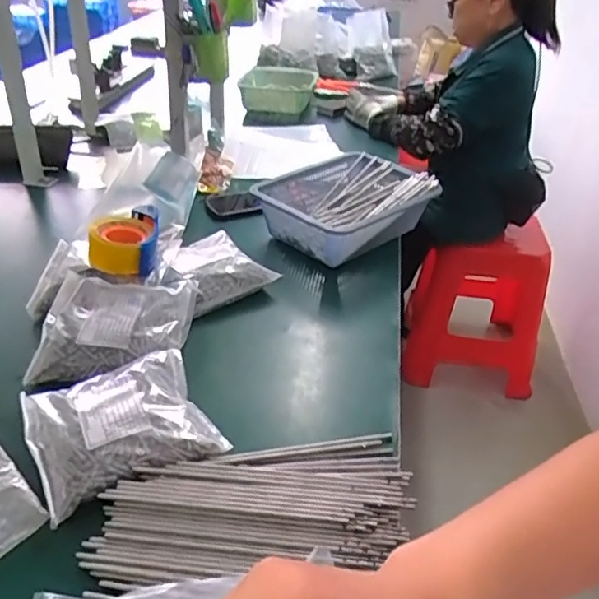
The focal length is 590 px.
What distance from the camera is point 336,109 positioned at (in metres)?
1.50

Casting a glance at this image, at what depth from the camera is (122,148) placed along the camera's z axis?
4.185ft

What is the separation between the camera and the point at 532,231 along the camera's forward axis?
1.60m

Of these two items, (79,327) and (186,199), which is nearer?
(79,327)

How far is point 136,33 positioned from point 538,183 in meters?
1.27

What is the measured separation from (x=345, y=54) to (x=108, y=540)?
4.990 feet

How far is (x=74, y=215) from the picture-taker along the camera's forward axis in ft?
3.75

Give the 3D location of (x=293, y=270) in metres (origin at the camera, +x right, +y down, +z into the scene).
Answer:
(-0.011, -0.051, 1.037)

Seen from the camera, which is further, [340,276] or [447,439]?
[447,439]

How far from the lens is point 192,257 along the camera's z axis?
94.7cm

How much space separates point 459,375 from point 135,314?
3.812ft

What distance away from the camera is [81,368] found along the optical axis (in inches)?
29.03

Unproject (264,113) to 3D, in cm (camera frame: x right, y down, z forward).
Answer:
(-8.9, -47.4, 150.2)

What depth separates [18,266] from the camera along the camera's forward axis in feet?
3.36

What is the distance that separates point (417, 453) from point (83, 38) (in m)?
1.40

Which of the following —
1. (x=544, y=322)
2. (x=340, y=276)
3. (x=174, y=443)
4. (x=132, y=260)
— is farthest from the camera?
(x=544, y=322)

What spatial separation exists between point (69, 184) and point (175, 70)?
334mm

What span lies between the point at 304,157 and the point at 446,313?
2.108 feet

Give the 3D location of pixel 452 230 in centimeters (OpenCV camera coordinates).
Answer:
(42.0, -18.9, 162.7)

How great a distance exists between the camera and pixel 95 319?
77.7cm

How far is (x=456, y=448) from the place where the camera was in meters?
1.77

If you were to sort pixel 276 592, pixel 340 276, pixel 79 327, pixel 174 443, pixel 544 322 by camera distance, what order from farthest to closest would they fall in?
pixel 544 322 > pixel 340 276 > pixel 79 327 > pixel 174 443 > pixel 276 592
